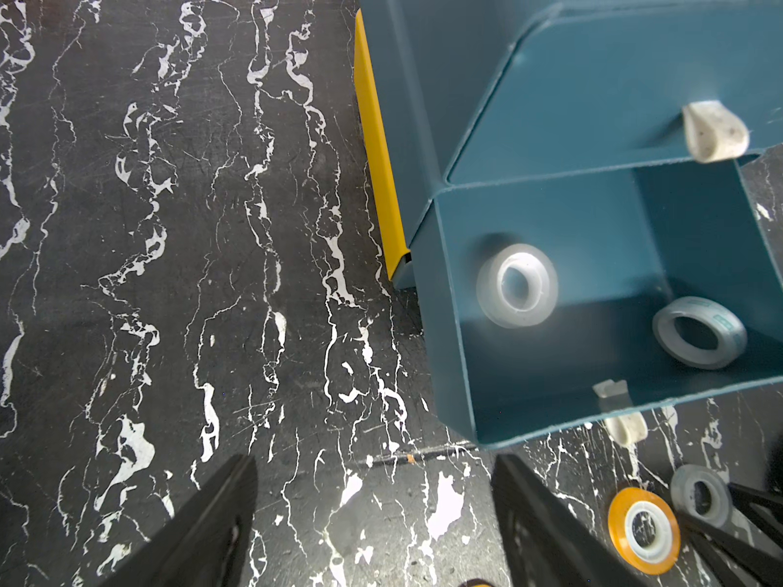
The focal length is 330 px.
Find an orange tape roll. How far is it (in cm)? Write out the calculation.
Position in the image: (653, 559)
Opposite edges: (612, 542), (675, 519)
Apparent span = sqrt((675 - 612)^2 + (542 - 519)^2) = 67 px
Actual span ≈ 5.5 cm
Depth = focal length * actual span / apparent span = 330 * 5.5 / 67 = 27.1 cm
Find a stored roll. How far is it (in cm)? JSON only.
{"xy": [699, 308], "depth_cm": 19.5}
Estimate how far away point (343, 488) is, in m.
0.247
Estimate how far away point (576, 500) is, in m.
0.263
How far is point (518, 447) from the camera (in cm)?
26.9
